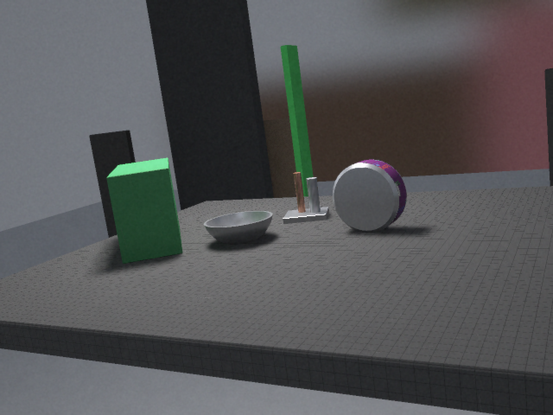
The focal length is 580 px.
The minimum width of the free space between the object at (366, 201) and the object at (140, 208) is 0.193 metres.
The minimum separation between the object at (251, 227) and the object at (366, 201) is 0.080 metres.
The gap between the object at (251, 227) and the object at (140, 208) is 0.032 metres.
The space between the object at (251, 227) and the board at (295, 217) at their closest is 0.045 metres.
